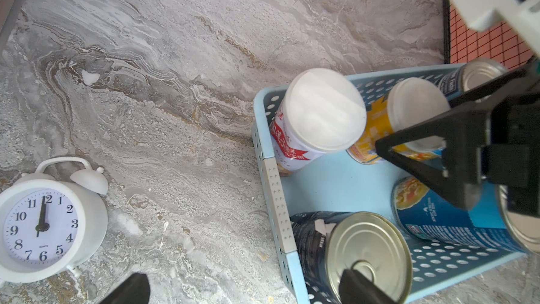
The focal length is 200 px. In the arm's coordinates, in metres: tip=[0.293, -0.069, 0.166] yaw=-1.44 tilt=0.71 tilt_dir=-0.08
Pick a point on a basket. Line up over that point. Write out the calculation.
Basket: at (337, 184)
Going straight down, the gripper lands at: (223, 236)
Offset right in the picture ≈ 0.153 m
Offset up in the picture ≈ 0.060 m
Picture right, in the arm's axes = (cos(yaw), sin(yaw)) = (cos(-1.44), sin(-1.44)) = (0.130, -0.991)
Picture up, in the arm's axes = (-sin(yaw), cos(yaw)) = (0.991, 0.130)
Move = offset right * picture right + offset up * picture up = 0.153 * (0.130, -0.991) + 0.060 * (0.991, 0.130) = (0.079, -0.144) m
New position = tip + move = (0.293, -0.069) + (0.079, -0.144) = (0.372, -0.213) m
Length of the move = sqrt(0.079^2 + (-0.144)^2) = 0.164 m
Lined up to begin with (within 0.02 m)? 0.164 >= 0.02, so no
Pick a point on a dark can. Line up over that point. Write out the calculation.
Dark can: at (341, 240)
Going straight down, the gripper lands at: (223, 236)
Offset right in the picture ≈ 0.082 m
Offset up in the picture ≈ 0.007 m
Picture right, in the arm's axes = (cos(yaw), sin(yaw)) = (cos(-1.44), sin(-1.44)) = (0.130, -0.991)
Picture up, in the arm's axes = (-sin(yaw), cos(yaw)) = (0.991, 0.130)
Move = offset right * picture right + offset up * picture up = 0.082 * (0.130, -0.991) + 0.007 * (0.991, 0.130) = (0.018, -0.080) m
New position = tip + move = (0.293, -0.069) + (0.018, -0.080) = (0.311, -0.149) m
Length of the move = sqrt(0.018^2 + (-0.080)^2) = 0.082 m
Lined up to begin with (within 0.02 m)? 0.082 >= 0.02, so no
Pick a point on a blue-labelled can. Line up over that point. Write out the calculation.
Blue-labelled can: at (466, 231)
Going straight down, the gripper lands at: (223, 236)
Offset right in the picture ≈ 0.240 m
Offset up in the picture ≈ 0.008 m
Picture right, in the arm's axes = (cos(yaw), sin(yaw)) = (cos(-1.44), sin(-1.44)) = (0.130, -0.991)
Picture up, in the arm's axes = (-sin(yaw), cos(yaw)) = (0.991, 0.130)
Move = offset right * picture right + offset up * picture up = 0.240 * (0.130, -0.991) + 0.008 * (0.991, 0.130) = (0.039, -0.237) m
New position = tip + move = (0.293, -0.069) + (0.039, -0.237) = (0.332, -0.306) m
Length of the move = sqrt(0.039^2 + (-0.237)^2) = 0.240 m
Lined up to begin with (within 0.02 m)? 0.240 >= 0.02, so no
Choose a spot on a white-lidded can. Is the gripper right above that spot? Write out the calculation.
White-lidded can: at (317, 125)
Going straight down, the gripper lands at: (223, 236)
Offset right in the picture ≈ 0.061 m
Offset up in the picture ≈ 0.087 m
Picture right, in the arm's axes = (cos(yaw), sin(yaw)) = (cos(-1.44), sin(-1.44)) = (0.130, -0.991)
Picture up, in the arm's axes = (-sin(yaw), cos(yaw)) = (0.991, 0.130)
Move = offset right * picture right + offset up * picture up = 0.061 * (0.130, -0.991) + 0.087 * (0.991, 0.130) = (0.094, -0.049) m
New position = tip + move = (0.293, -0.069) + (0.094, -0.049) = (0.387, -0.118) m
Length of the move = sqrt(0.094^2 + (-0.049)^2) = 0.106 m
Lined up (within 0.02 m)? 0.106 >= 0.02, so no
